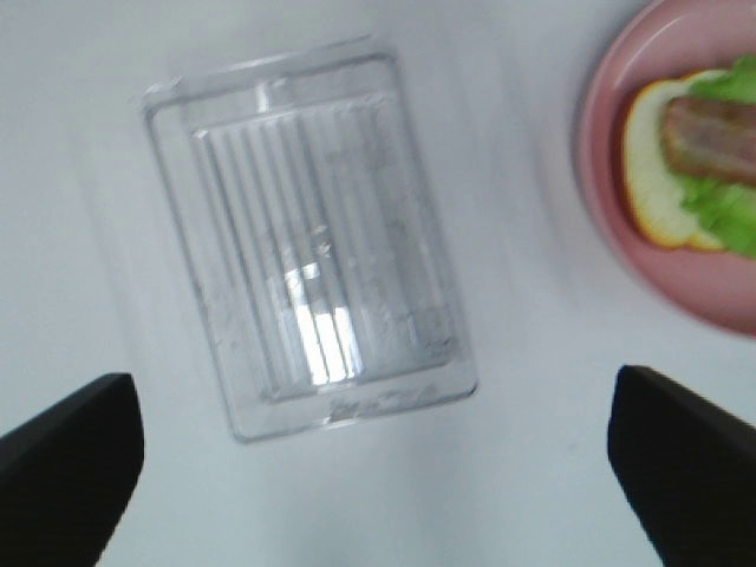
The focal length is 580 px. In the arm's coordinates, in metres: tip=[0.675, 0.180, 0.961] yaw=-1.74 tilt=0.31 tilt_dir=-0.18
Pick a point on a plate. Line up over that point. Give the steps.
Plate: at (676, 38)
Where the gripper would land: (366, 291)
Gap right in the image: about 0.175 m
Gap up in the image: about 0.152 m
Image right, in the arm's axes = (cos(yaw), sin(yaw)) = (cos(-1.74), sin(-1.74)) = (-0.168, -0.986)
Image up, in the arm's axes = (-sin(yaw), cos(yaw)) = (0.986, -0.168)
Move = gap right * image right + gap up * image up = 0.175 * (-0.168, -0.986) + 0.152 * (0.986, -0.168) = (0.120, -0.198) m
Goal = tip + move = (0.675, 0.180) + (0.120, -0.198) = (0.795, -0.018) m
Distance to move = sqrt(0.120^2 + (-0.198)^2) = 0.232 m
Lined up to begin with (within 0.02 m)? 0.232 >= 0.02, so no
